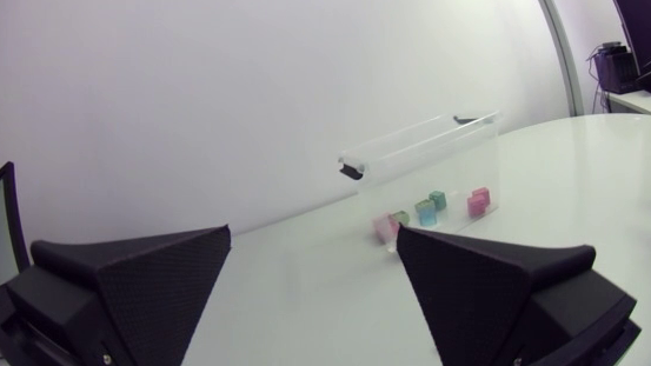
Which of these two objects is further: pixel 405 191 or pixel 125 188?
pixel 125 188

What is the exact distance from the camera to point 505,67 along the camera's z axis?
2.738ft

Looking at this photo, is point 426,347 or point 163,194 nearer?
point 426,347

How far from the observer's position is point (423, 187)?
358mm

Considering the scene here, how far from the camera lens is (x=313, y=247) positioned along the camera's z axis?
1.866 ft

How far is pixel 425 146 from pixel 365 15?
2.026 feet

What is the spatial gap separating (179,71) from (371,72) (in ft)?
1.932

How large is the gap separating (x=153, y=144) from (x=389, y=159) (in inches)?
28.31

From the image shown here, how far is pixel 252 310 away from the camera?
0.399 metres

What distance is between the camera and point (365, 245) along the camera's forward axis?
505mm

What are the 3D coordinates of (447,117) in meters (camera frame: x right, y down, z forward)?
(0.257, -0.133, 0.505)

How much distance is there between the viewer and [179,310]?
0.212 feet

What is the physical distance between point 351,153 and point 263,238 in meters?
0.370

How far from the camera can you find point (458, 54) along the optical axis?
0.791 meters

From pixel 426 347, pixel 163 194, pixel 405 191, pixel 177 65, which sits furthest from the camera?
pixel 163 194

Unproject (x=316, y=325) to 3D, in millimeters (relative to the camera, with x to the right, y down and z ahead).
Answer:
(-11, 196, 330)

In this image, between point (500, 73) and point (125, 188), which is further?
point (500, 73)

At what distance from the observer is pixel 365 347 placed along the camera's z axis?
10.43 inches

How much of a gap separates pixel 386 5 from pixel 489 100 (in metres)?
0.520

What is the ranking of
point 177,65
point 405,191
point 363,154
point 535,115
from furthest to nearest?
point 535,115
point 177,65
point 363,154
point 405,191

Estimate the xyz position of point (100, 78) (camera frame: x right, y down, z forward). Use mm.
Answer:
(-757, -339, 608)

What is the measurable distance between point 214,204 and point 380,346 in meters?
0.658

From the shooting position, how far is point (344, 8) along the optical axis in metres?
0.702
